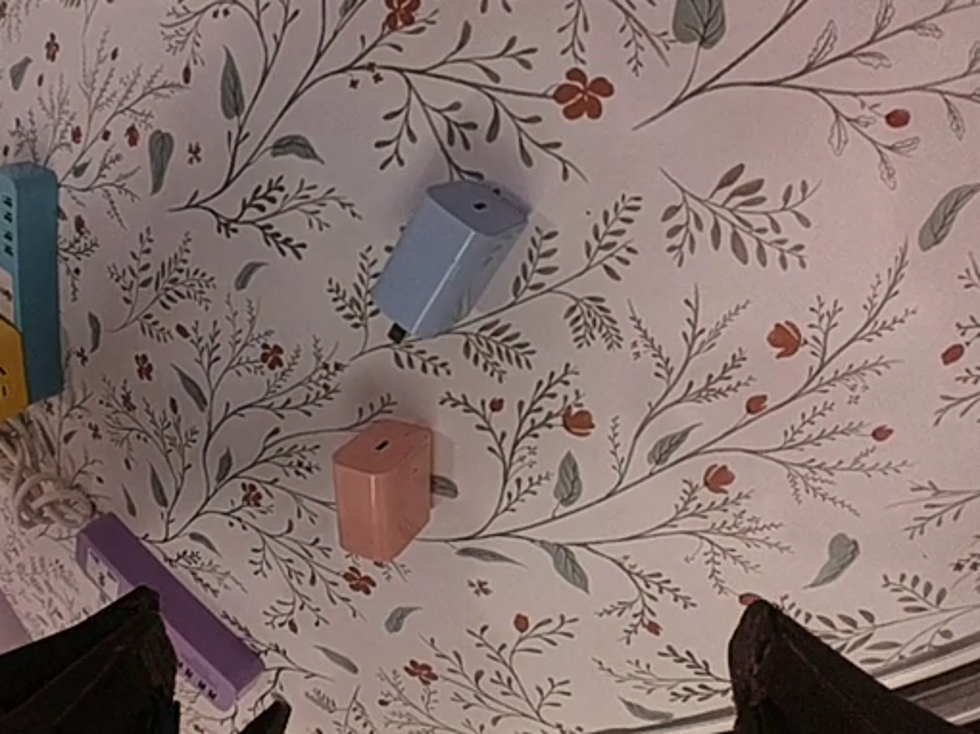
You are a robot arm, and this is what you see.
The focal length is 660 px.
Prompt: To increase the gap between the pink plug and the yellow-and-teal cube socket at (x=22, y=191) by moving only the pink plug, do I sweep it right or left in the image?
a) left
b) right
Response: b

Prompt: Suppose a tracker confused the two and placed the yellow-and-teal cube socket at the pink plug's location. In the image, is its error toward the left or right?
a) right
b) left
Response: a

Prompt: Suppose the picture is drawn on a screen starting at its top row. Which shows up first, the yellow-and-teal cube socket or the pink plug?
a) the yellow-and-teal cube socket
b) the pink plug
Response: a

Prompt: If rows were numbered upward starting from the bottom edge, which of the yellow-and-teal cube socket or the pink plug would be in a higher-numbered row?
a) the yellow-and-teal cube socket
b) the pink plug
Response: a

